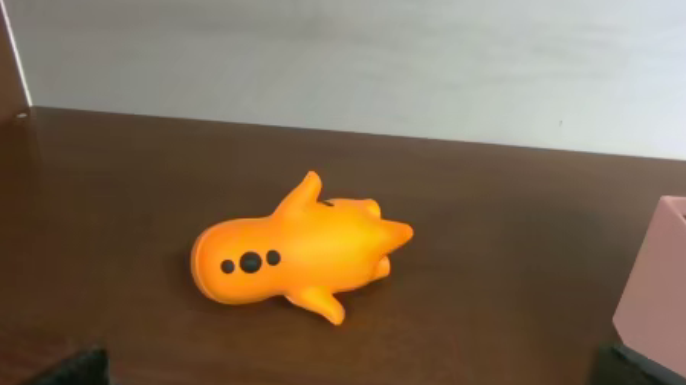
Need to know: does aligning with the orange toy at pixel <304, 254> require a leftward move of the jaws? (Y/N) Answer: Y
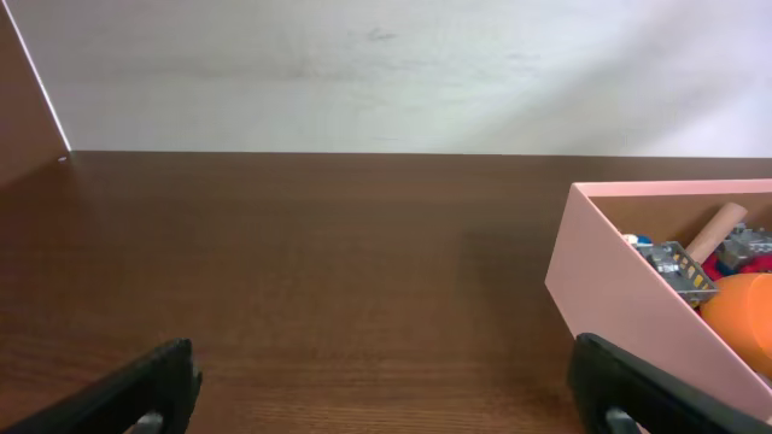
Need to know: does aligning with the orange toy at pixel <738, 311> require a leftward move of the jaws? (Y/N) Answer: N
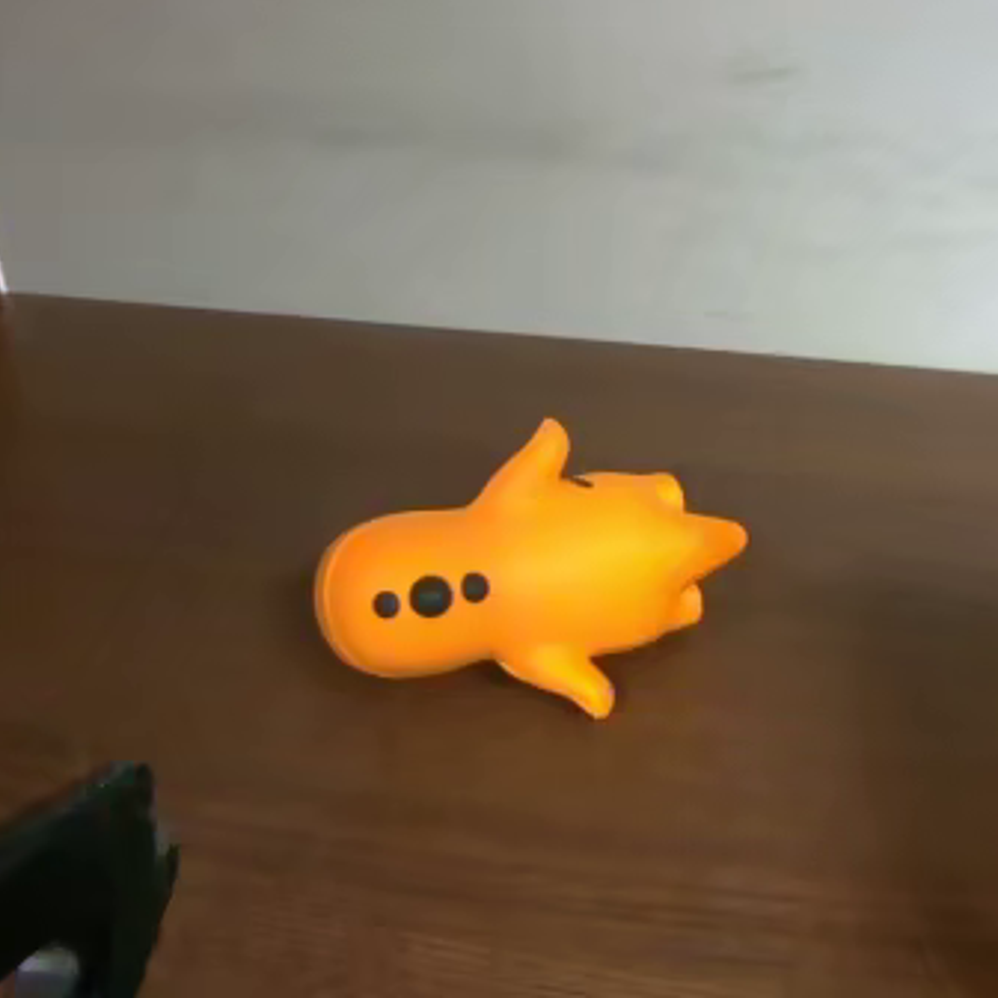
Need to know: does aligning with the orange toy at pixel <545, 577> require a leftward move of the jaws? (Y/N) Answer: Y
